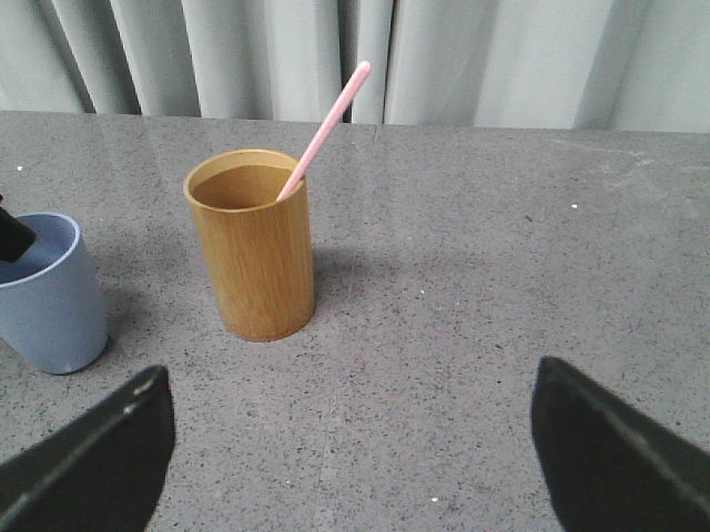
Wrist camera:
Q: Would a person carrying the bamboo cup near (x=255, y=237) over to the blue cup near (x=52, y=310) have to move it toward the right or the left side of the photo? Answer in JSON.
A: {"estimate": "left"}
Q: Looking at this image, if the gripper moves 100 millimeters forward, will the fingertips travel beyond the bamboo cup near (x=255, y=237)? Answer in JSON.
A: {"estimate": false}
